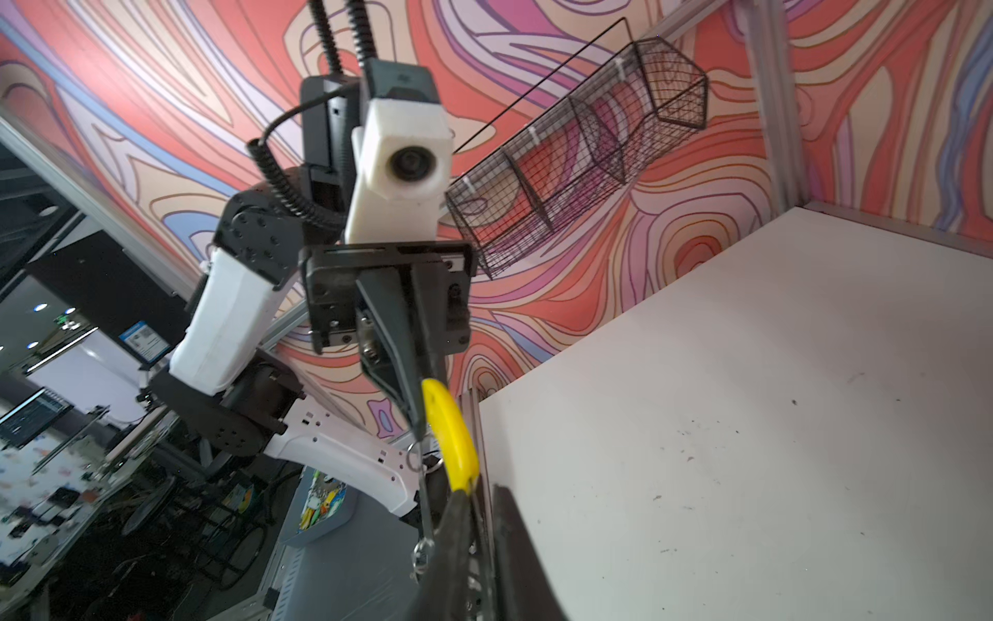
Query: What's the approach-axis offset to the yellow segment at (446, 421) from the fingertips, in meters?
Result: 0.027m
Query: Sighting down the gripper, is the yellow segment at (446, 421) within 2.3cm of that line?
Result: yes
